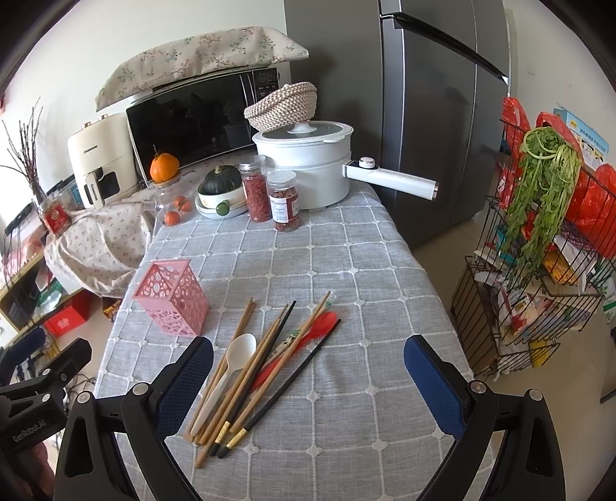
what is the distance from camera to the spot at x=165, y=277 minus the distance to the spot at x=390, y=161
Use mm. -234 mm.
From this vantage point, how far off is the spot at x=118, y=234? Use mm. 551 mm.
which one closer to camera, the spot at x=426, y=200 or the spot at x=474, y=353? The spot at x=474, y=353.
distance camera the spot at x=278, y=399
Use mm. 257 mm.
